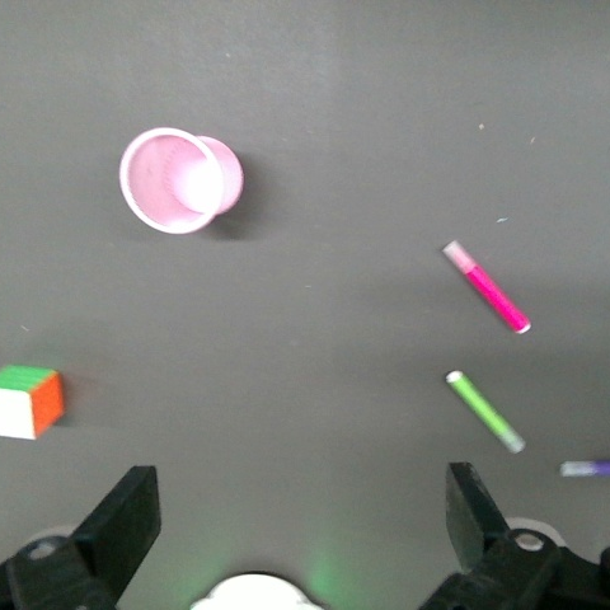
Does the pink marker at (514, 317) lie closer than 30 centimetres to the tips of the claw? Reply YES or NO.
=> NO
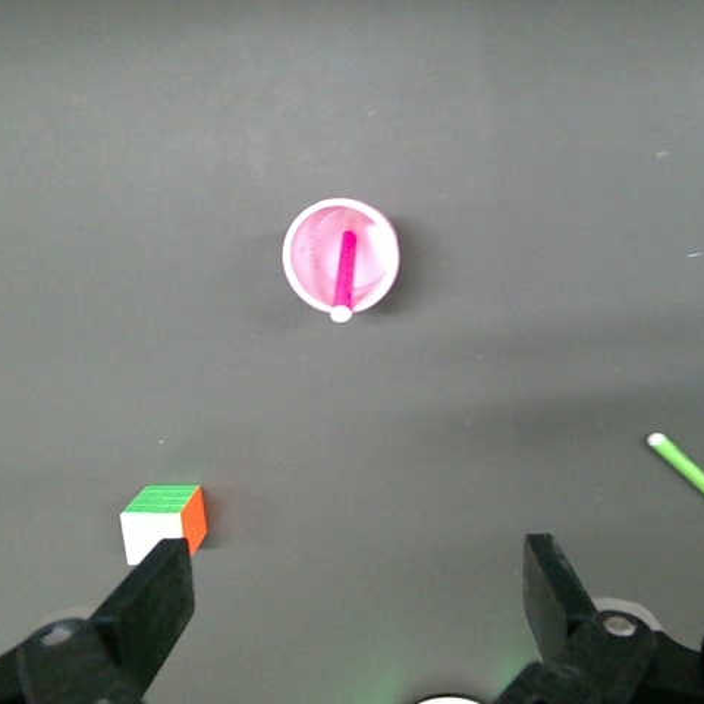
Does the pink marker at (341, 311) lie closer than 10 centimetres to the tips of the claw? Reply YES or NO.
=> NO
